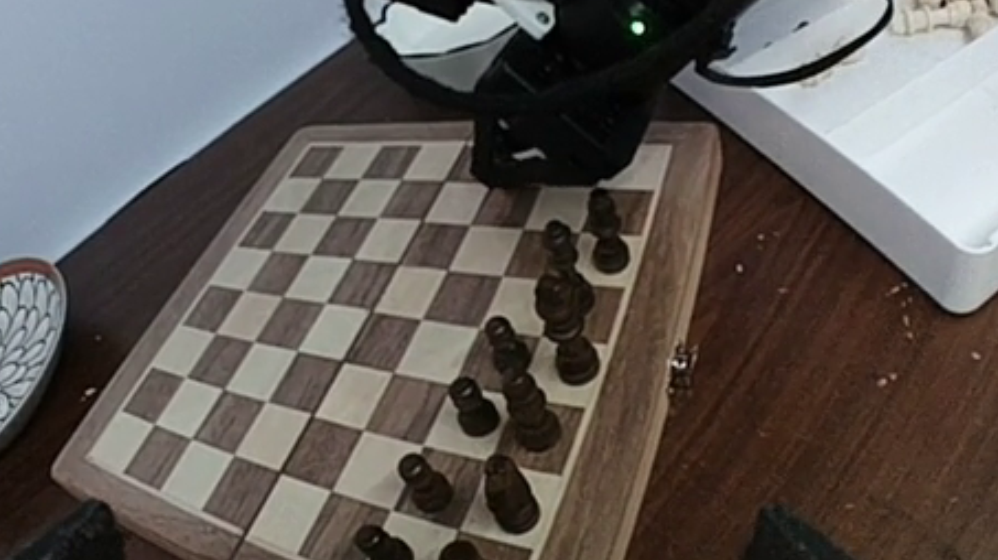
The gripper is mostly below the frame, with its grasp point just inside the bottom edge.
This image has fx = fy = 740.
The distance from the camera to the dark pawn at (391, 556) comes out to 24.3 centimeters.
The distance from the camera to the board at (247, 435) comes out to 32.1 centimeters.
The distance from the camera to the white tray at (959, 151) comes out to 31.5 centimeters.
